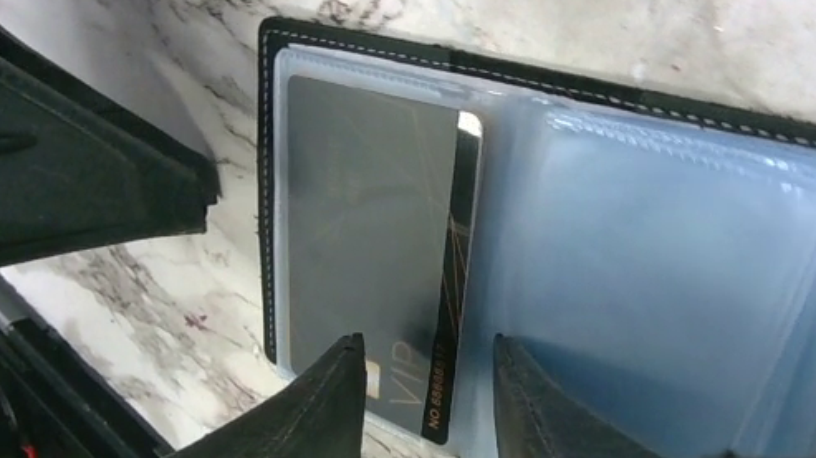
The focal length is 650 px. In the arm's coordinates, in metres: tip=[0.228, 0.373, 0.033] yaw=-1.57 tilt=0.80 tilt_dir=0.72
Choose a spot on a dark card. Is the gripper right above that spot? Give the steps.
Dark card: at (379, 164)
Spot straight below the gripper: (446, 341)
Offset right in the image ≈ -0.017 m
Offset up in the image ≈ 0.041 m
Image right, in the arm's axes = (cos(yaw), sin(yaw)) = (cos(-1.57), sin(-1.57)) = (0.001, -1.000)
Image up, in the arm's axes = (-sin(yaw), cos(yaw)) = (1.000, 0.001)
Move = offset right · image right + offset up · image up = -0.017 · (0.001, -1.000) + 0.041 · (1.000, 0.001) = (0.041, 0.017) m
Target = tip + move = (0.228, 0.373) + (0.041, 0.017) = (0.269, 0.390) m
Length of the move = √(0.041² + 0.017²) = 0.044 m
Lined up (within 0.02 m)? 0.044 ≥ 0.02, so no
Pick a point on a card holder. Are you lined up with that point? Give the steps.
Card holder: at (752, 278)
Spot straight below the gripper: (446, 341)
Offset right in the image ≈ 0.065 m
Offset up in the image ≈ 0.027 m
Image right, in the arm's axes = (cos(yaw), sin(yaw)) = (cos(-1.57), sin(-1.57)) = (0.001, -1.000)
Image up, in the arm's axes = (-sin(yaw), cos(yaw)) = (1.000, 0.001)
Move = offset right · image right + offset up · image up = 0.065 · (0.001, -1.000) + 0.027 · (1.000, 0.001) = (0.027, -0.065) m
Target = tip + move = (0.228, 0.373) + (0.027, -0.065) = (0.255, 0.308) m
Length of the move = √(0.027² + (-0.065)²) = 0.070 m
Lined up (within 0.02 m)? 0.070 ≥ 0.02, so no
